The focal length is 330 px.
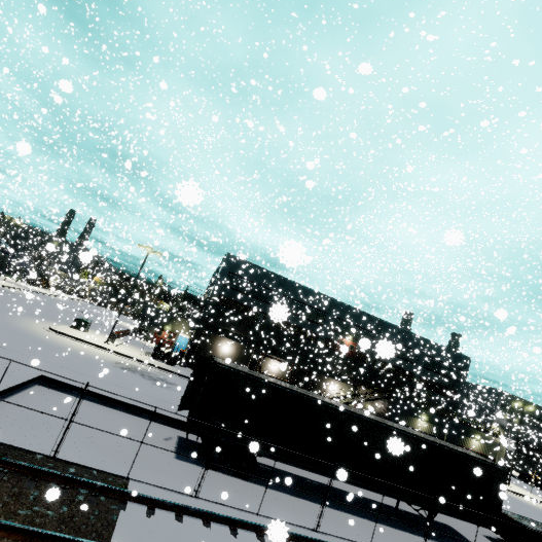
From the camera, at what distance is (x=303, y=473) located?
16801mm

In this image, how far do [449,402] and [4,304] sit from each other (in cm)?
5872

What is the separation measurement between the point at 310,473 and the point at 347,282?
42.7 ft

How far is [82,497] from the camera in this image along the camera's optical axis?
7.45 meters

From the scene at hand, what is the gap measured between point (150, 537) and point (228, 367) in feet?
23.0

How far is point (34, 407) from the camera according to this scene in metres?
12.3

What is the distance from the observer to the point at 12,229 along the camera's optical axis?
72.5m

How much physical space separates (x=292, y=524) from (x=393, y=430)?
22.4 ft

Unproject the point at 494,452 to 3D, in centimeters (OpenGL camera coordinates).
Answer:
(2787, -2277, -4112)

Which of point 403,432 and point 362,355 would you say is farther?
point 362,355

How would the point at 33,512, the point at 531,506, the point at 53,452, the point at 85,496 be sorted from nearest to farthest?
the point at 33,512, the point at 85,496, the point at 53,452, the point at 531,506

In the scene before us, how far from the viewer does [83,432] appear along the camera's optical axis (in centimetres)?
1183

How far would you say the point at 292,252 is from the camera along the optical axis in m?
1.65

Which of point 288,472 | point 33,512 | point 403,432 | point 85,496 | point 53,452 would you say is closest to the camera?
point 33,512

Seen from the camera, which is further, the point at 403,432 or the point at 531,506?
the point at 531,506

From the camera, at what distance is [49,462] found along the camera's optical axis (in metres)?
8.43

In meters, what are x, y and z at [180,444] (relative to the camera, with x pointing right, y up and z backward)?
(-4.02, -7.74, -14.25)

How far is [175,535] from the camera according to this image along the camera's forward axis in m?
7.36

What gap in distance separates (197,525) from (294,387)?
855 centimetres

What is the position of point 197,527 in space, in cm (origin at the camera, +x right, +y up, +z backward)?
(-184, -645, -801)

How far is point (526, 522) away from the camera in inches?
687

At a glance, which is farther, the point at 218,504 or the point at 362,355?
the point at 362,355

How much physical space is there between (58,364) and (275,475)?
12792mm
